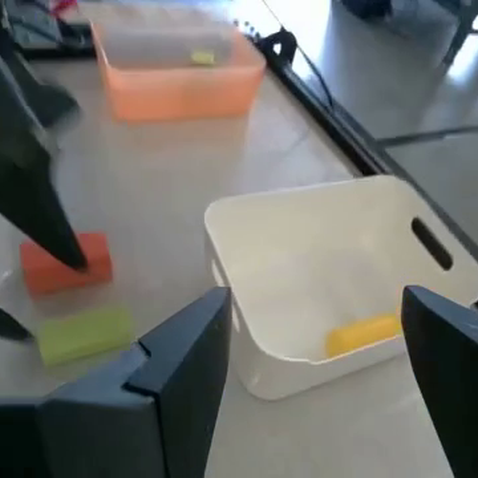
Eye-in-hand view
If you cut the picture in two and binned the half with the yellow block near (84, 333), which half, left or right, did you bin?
Left.
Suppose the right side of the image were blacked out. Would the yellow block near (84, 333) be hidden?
No.
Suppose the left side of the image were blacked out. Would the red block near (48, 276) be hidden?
Yes.
